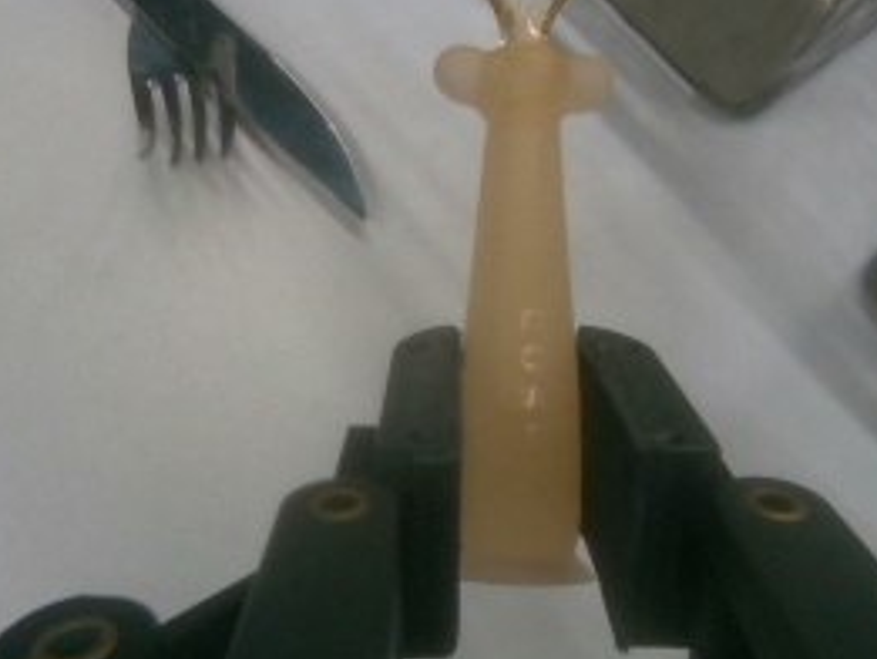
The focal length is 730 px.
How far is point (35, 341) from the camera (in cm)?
15.8
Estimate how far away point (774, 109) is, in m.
0.183
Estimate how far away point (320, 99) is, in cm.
17.9
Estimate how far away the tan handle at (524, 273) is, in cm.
8.9
